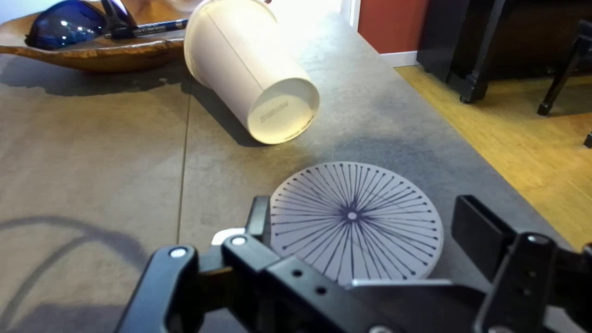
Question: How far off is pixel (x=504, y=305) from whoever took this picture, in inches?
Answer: 3in.

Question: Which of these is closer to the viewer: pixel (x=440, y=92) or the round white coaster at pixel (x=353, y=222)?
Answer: The round white coaster at pixel (x=353, y=222).

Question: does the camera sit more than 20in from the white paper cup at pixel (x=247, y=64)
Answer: No.

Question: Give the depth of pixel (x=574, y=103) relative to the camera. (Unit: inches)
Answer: 69in.

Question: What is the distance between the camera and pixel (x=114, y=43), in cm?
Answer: 38cm.

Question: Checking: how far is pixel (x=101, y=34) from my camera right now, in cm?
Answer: 37cm.

